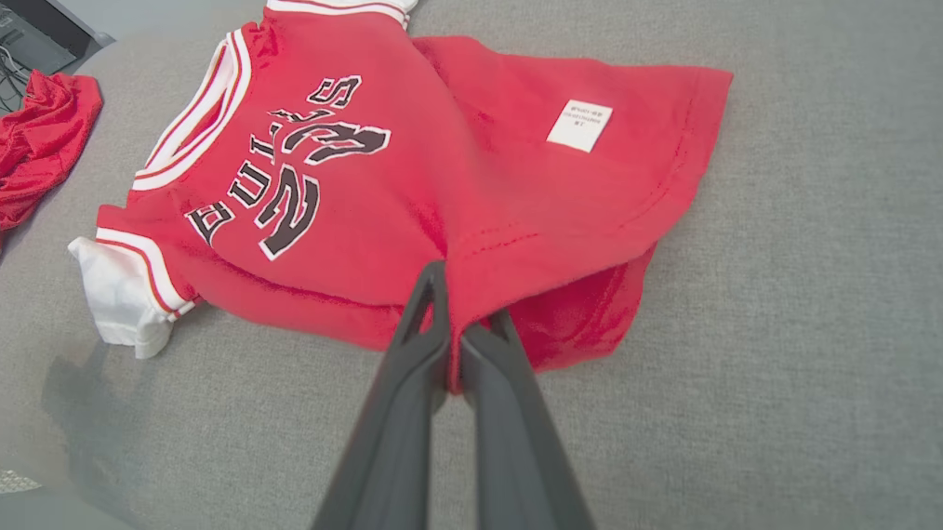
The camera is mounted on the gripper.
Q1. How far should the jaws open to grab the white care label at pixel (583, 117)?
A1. 2.5 cm

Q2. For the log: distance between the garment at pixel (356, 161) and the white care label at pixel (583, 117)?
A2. 13.0 cm

